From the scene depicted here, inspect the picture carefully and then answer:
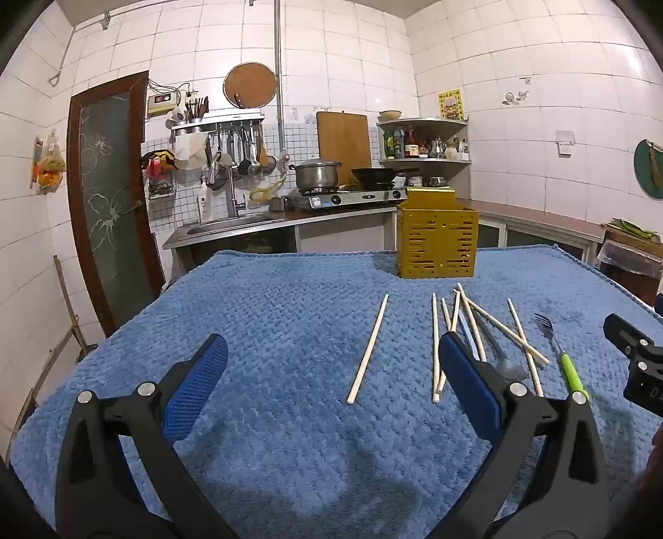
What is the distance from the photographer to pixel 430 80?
1.75 meters

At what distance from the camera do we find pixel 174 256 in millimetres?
954

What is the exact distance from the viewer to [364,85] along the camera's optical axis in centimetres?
170.7

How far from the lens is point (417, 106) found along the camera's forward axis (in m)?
1.99

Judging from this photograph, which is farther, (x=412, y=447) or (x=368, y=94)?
(x=368, y=94)

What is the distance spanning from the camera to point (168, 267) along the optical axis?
144.4 cm

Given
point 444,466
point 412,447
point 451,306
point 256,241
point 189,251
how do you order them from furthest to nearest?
point 256,241 → point 189,251 → point 451,306 → point 412,447 → point 444,466

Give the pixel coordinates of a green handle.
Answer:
(568, 365)

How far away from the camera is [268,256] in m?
0.64

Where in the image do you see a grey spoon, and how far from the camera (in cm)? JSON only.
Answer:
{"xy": [499, 353], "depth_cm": 23.3}

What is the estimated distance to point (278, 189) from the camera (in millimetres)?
1631

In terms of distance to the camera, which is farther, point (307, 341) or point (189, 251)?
point (189, 251)

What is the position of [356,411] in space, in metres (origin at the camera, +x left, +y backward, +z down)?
(-0.023, -0.197, 0.129)

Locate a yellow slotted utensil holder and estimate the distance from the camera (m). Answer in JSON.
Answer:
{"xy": [436, 236], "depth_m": 0.434}

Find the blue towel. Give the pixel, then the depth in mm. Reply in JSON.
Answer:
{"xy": [269, 311], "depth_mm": 374}

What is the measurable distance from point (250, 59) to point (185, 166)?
893mm

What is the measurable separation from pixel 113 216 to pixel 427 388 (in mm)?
1836

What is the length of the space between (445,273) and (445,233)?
7.7 centimetres

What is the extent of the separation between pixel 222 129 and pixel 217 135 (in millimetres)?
48

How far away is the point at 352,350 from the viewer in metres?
0.28

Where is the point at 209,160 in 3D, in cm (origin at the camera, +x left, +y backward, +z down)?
(74.5, -134.6, -63.5)
